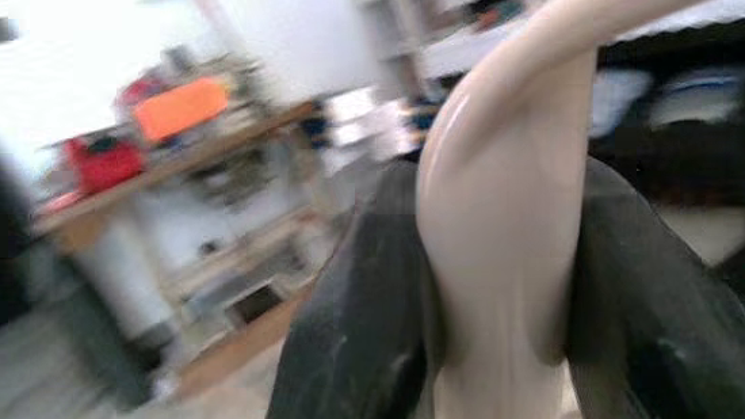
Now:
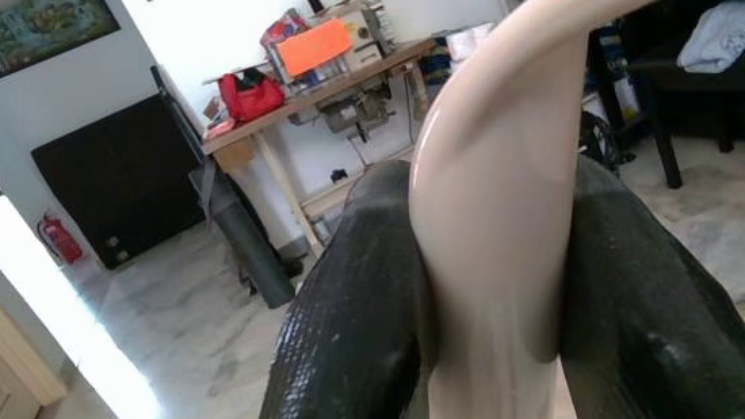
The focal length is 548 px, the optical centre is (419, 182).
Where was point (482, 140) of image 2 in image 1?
moved
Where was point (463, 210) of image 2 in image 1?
moved
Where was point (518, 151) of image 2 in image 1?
moved
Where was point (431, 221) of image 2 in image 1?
moved
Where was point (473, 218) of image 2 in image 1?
moved
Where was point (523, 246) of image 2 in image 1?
moved
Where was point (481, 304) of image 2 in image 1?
moved
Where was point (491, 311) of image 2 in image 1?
moved
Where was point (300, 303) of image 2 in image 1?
on the gripper
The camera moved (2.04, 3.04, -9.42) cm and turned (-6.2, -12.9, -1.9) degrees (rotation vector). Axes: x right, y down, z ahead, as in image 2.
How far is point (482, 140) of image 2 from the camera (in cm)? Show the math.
Same point in image 1: it moved, so can't triangulate
Estimated depth ≈ 6.0 cm
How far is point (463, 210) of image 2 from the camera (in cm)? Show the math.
Same point in image 1: it moved, so can't triangulate
Estimated depth ≈ 6.4 cm
